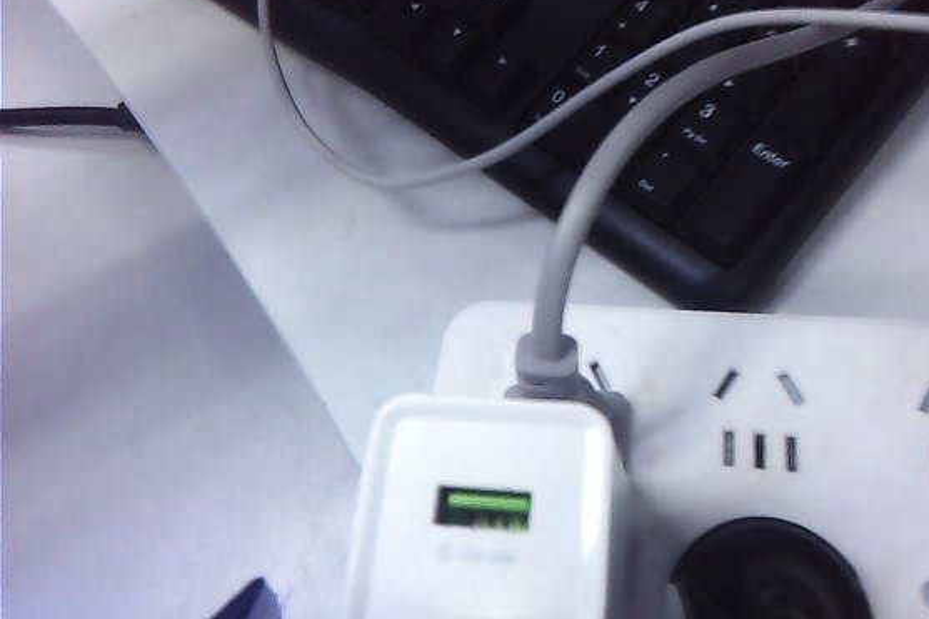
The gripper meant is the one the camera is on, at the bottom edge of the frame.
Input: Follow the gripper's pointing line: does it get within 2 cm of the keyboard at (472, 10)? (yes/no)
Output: no
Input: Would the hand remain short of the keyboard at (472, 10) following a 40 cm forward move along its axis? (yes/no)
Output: no
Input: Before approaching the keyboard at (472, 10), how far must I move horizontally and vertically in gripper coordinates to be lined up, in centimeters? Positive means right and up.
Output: -1.8, 3.2
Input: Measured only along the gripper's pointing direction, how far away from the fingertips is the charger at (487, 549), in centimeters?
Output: 0.9
